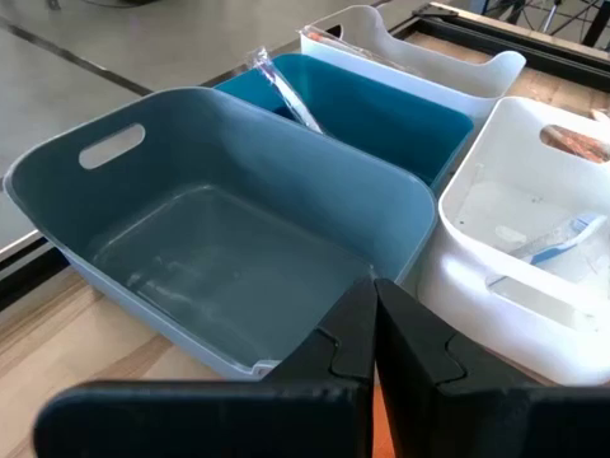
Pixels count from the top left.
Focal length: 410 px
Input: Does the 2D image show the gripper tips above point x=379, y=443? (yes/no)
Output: yes
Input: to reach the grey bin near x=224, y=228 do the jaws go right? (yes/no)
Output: no
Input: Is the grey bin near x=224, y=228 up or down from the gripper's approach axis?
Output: down
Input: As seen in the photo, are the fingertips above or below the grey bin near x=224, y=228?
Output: below
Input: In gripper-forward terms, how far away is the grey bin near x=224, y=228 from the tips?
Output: approx. 19.1 cm
